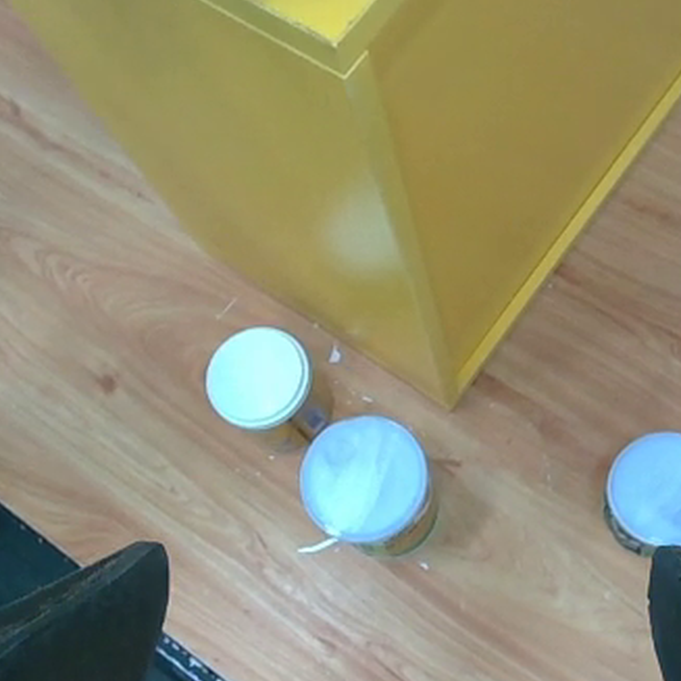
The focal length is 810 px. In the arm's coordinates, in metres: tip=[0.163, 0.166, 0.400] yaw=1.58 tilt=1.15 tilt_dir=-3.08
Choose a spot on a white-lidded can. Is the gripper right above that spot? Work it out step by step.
White-lidded can: at (365, 482)
Spot straight below the gripper: (496, 658)
Gap right in the picture ≈ -0.071 m
Gap up in the picture ≈ 0.097 m
Picture right, in the arm's axes = (cos(yaw), sin(yaw)) = (cos(1.58), sin(1.58)) = (-0.009, 1.000)
Picture up, in the arm's axes = (-sin(yaw), cos(yaw)) = (-1.000, -0.009)
Move = gap right × picture right + gap up × picture up = -0.071 × (-0.009, 1.000) + 0.097 × (-1.000, -0.009) = (-0.096, -0.072) m
New position = tip + move = (0.163, 0.166) + (-0.096, -0.072) = (0.067, 0.094) m
Length of the move = √((-0.096)² + (-0.072)²) = 0.120 m
Lined up (within 0.02 m)? 0.120 ≥ 0.02, so no
